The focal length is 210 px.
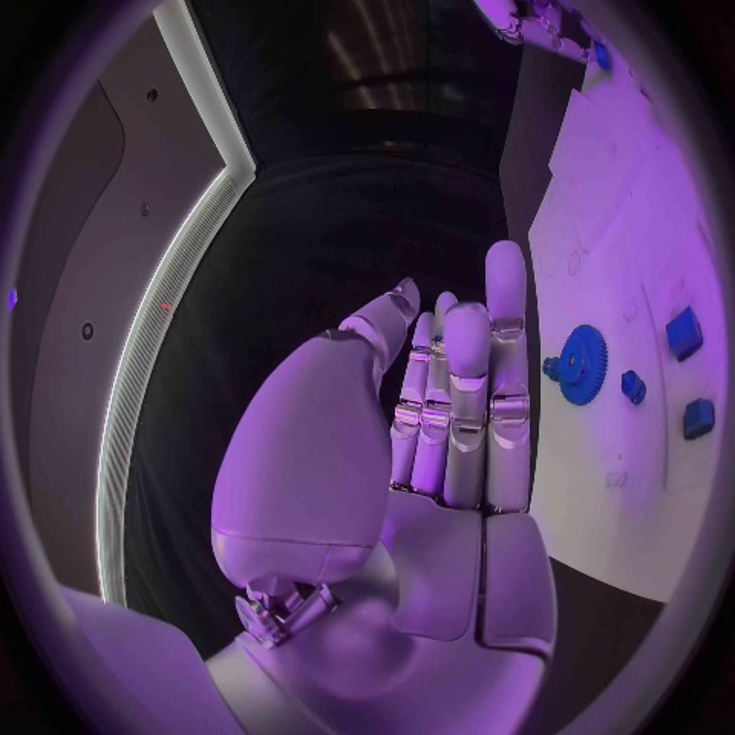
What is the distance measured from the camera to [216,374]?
2.484 ft

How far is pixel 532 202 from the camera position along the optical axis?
0.254 metres

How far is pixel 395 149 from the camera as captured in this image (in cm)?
95.6

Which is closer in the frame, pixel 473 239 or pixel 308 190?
pixel 473 239

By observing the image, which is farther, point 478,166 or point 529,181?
point 478,166

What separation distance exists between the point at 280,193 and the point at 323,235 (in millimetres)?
542

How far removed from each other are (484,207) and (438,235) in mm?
280

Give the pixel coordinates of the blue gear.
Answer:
(582, 366)

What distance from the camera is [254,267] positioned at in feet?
2.885

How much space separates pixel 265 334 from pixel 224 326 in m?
0.273

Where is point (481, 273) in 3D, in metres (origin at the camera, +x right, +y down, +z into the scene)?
(0.395, -0.275, 0.656)

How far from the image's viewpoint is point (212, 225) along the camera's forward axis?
105.9cm

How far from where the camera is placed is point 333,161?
102.5 centimetres

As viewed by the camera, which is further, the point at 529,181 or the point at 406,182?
the point at 406,182

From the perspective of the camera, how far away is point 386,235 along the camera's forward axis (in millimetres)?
775

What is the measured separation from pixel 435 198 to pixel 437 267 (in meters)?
0.337

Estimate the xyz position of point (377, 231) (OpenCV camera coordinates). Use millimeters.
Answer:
(28, -451, 788)

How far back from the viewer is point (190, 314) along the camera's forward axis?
90.8 cm
